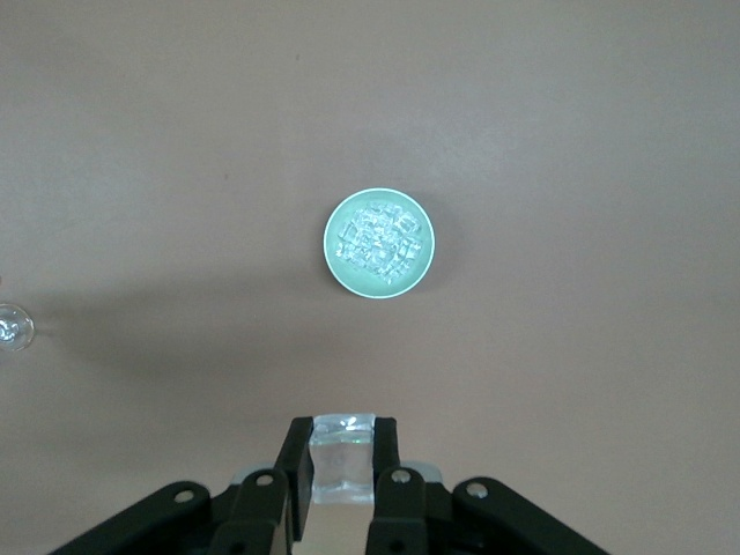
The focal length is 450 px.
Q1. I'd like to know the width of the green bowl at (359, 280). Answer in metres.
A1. 0.135 metres

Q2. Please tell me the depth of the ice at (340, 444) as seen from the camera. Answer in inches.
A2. 5.9 inches

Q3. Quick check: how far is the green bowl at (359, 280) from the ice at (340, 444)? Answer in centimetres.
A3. 42.9 centimetres

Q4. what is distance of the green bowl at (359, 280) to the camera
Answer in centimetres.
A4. 57.4 centimetres

